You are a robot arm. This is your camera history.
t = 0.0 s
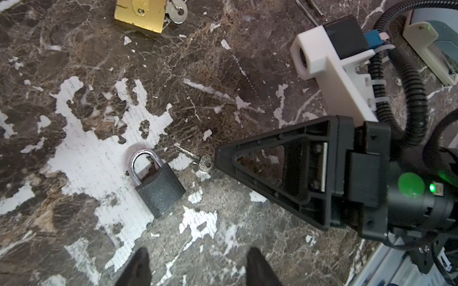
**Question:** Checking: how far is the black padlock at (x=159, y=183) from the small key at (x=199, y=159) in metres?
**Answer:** 0.045 meters.

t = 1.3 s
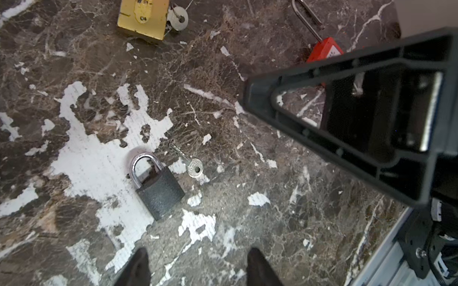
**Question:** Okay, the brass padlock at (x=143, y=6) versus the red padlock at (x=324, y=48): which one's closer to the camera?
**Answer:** The brass padlock.

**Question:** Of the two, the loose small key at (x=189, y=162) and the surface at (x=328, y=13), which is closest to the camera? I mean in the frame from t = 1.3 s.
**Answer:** The loose small key at (x=189, y=162).

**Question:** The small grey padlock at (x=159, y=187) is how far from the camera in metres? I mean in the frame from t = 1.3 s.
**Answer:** 0.204 meters.

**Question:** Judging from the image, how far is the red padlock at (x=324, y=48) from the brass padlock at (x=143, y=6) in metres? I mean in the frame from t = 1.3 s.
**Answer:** 0.208 meters.

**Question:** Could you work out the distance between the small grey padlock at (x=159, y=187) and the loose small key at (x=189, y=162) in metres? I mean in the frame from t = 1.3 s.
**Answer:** 0.038 meters.

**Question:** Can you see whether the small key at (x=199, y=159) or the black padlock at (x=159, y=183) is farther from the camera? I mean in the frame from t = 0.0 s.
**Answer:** The small key.

